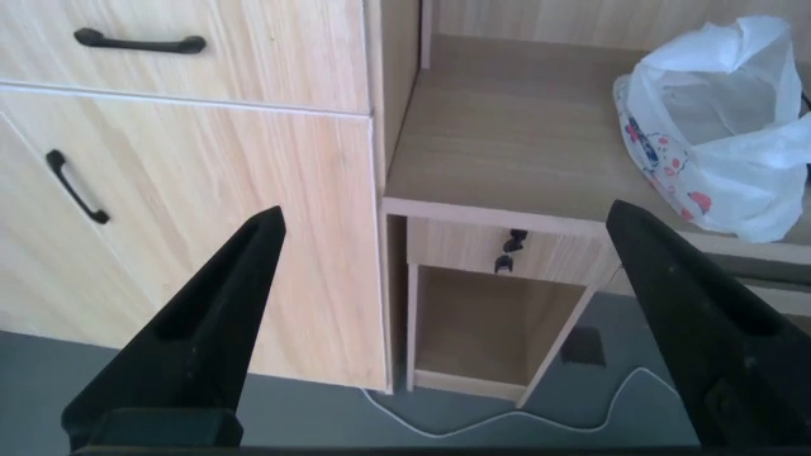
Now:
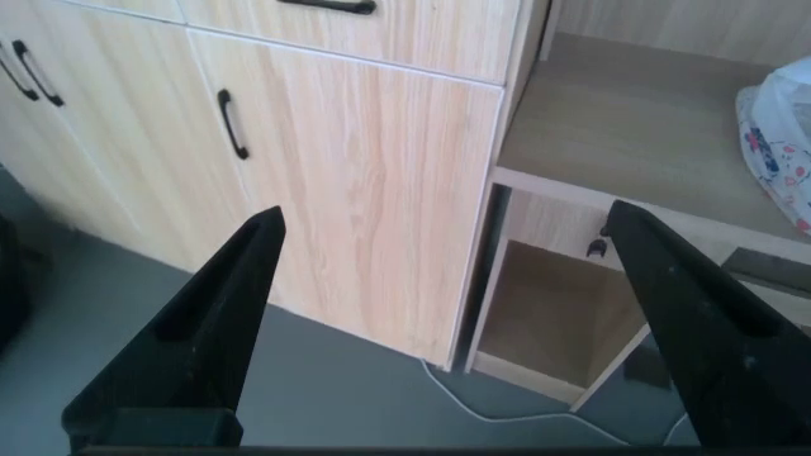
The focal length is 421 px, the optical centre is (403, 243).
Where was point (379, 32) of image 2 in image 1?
[217, 70]
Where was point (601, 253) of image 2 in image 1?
[509, 268]
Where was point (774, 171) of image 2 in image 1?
[655, 161]
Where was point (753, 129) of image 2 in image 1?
[631, 120]
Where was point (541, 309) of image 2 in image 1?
[472, 314]
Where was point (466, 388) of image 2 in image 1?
[412, 407]
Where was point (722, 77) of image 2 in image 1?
[599, 67]
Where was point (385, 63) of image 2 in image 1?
[234, 104]
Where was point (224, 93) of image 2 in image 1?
[55, 153]
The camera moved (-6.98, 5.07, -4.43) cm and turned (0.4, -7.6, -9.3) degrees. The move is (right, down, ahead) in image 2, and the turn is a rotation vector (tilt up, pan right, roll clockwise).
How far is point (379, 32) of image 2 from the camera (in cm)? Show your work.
Same point in image 1: (217, 70)
Lens distortion: small
Corrected for the turn = (217, 70) rotated by (-0.4, 7.6, 9.3) degrees = (309, 59)
Parallax in x = 309 - 379 = -70 px
Pixels from centre = 309 - 403 = -94 px
Depth = (focal length * move right - pixels from centre * move ahead) / parallax = (421 * (-6.98) - (-94) * (-4.43)) / (-70) = (-2938.58 - 416.42) / (-70) = -3355 / (-70) = 47.9 cm
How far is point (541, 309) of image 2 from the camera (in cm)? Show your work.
Same point in image 1: (472, 314)
Lens distortion: small
Corrected for the turn = (472, 314) rotated by (-0.4, 7.6, 9.3) degrees = (518, 334)
Parallax in y = 334 - 309 = 25 px
Pixels from centre = 334 - 243 = 91 px
Depth = (focal length * move down - pixels from centre * move ahead) / parallax = (421 * 5.07 - 91 * (-4.43)) / 25 = (2134.47 - (-403.13)) / 25 = 2537.6 / 25 = 101.5 cm
